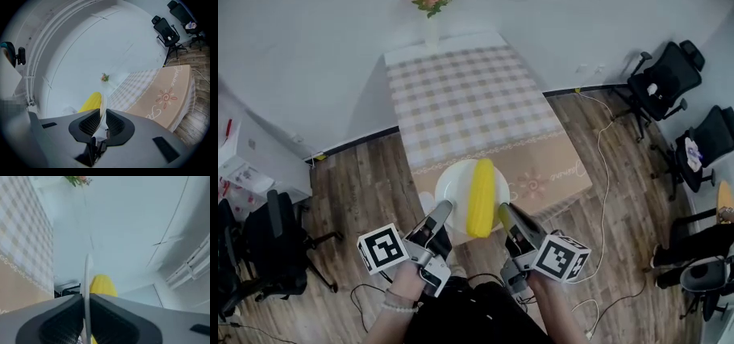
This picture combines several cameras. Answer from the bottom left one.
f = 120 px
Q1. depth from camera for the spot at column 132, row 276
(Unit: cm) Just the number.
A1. 265.7

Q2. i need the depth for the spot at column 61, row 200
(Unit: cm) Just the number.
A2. 77.8

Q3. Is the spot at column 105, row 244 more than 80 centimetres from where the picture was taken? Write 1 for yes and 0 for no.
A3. 1

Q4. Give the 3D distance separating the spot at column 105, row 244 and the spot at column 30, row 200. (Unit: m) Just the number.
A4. 1.026

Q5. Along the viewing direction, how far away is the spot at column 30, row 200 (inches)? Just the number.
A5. 18.7

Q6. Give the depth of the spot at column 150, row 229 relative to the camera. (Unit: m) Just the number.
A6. 1.388

